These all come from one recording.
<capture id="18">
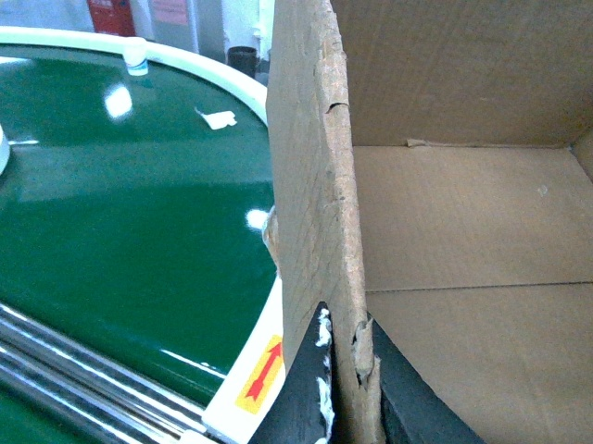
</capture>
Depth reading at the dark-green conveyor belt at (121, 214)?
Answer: 62.1 centimeters
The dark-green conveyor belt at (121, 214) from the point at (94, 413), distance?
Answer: 32.1 centimeters
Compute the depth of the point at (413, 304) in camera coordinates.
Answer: 28.3 centimeters
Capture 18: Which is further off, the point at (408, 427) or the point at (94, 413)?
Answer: the point at (94, 413)
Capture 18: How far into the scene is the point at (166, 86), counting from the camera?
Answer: 97.9 centimeters
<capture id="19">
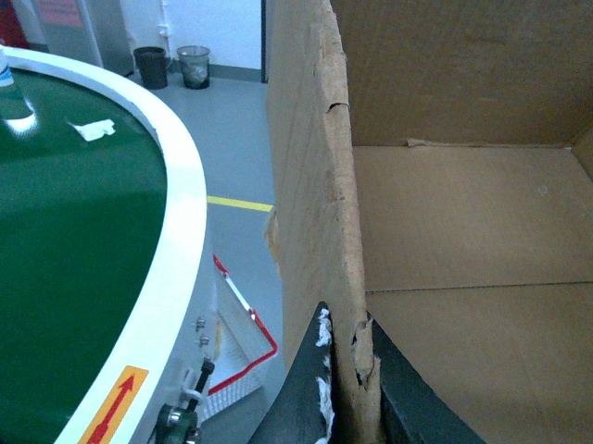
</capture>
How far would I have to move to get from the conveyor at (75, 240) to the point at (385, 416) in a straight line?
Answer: 64.7 centimeters
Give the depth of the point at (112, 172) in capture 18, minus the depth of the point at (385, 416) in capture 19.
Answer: 64.1 centimeters
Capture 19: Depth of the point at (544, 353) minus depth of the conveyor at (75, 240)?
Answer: -32.3 centimeters
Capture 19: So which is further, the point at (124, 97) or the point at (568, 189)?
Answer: the point at (124, 97)
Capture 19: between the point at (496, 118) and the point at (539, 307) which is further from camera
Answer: the point at (496, 118)
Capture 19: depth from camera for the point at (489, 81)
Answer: 29.9 centimeters
